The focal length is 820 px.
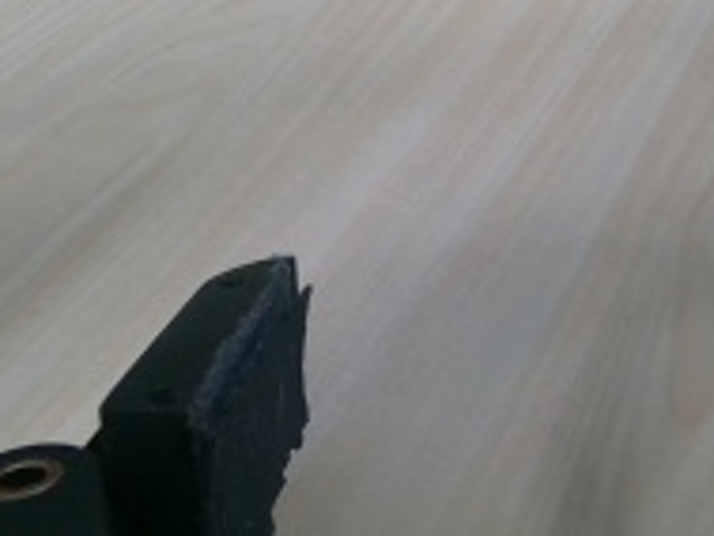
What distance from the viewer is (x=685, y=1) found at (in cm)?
27.1

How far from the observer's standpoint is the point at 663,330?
0.188 metres

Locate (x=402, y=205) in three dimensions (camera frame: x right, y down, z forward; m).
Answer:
(0.013, -0.017, 0.220)

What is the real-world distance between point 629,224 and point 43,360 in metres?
0.147

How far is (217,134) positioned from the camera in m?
0.244

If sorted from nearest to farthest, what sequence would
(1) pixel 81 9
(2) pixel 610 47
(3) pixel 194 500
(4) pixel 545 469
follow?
(3) pixel 194 500
(4) pixel 545 469
(2) pixel 610 47
(1) pixel 81 9

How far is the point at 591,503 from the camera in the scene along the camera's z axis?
6.42 inches

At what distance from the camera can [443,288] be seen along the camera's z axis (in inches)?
7.93

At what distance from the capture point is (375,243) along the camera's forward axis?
0.698 ft

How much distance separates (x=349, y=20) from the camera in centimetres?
27.6

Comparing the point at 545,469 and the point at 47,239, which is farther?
the point at 47,239

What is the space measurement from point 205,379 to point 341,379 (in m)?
0.113

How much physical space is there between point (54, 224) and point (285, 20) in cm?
10.3

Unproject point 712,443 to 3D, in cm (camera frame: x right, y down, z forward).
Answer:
(7.7, 3.8, 16.8)

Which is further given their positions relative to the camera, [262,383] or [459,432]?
[459,432]

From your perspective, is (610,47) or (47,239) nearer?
(47,239)

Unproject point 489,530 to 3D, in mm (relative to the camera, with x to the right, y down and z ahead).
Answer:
(27, 53, 162)

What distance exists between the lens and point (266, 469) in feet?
0.291

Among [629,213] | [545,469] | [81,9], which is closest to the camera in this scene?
[545,469]

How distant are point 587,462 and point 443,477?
3.1cm

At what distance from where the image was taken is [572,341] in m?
0.188

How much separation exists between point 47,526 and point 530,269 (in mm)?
154

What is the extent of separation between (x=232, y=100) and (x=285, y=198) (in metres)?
0.046
